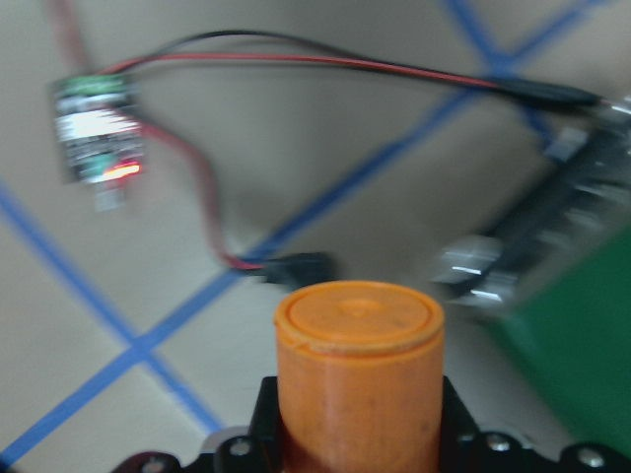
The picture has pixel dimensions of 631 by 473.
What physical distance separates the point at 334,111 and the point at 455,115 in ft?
0.213

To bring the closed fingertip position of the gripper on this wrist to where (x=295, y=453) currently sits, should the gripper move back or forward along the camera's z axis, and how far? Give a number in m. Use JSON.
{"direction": "back", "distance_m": 0.039}

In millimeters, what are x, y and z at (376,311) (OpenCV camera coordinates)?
(16, 21, 129)

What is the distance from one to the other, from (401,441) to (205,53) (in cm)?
20.9

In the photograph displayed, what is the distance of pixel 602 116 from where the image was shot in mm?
247

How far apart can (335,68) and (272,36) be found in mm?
37

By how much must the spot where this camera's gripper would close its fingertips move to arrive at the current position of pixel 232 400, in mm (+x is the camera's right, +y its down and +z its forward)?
(-64, 39, 112)

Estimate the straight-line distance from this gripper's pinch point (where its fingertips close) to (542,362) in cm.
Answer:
10.7

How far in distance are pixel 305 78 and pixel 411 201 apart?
87 mm

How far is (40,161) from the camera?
0.801ft

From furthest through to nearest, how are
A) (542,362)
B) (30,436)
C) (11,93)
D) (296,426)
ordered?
(30,436) → (11,93) → (542,362) → (296,426)

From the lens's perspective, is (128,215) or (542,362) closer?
(542,362)

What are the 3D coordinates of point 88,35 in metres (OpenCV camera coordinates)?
(-0.118, -0.104, 0.235)

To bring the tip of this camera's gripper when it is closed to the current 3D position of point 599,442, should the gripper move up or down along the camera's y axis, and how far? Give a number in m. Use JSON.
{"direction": "down", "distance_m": 0.043}

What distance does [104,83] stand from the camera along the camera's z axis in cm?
23.9

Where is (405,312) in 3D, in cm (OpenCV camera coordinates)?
(2.4, 2.1, 12.7)

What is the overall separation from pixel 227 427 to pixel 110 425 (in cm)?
6.9

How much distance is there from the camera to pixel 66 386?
0.266 m

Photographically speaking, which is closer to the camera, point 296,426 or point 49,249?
point 296,426

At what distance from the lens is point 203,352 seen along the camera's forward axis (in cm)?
26.6

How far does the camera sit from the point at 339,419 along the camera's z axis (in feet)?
0.365

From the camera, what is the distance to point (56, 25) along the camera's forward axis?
0.233 meters

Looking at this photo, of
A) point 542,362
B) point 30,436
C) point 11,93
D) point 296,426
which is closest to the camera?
point 296,426

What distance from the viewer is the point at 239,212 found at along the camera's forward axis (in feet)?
0.830

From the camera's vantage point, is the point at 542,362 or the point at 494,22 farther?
the point at 494,22

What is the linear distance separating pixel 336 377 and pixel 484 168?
0.178m

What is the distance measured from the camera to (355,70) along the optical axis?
24.3 cm
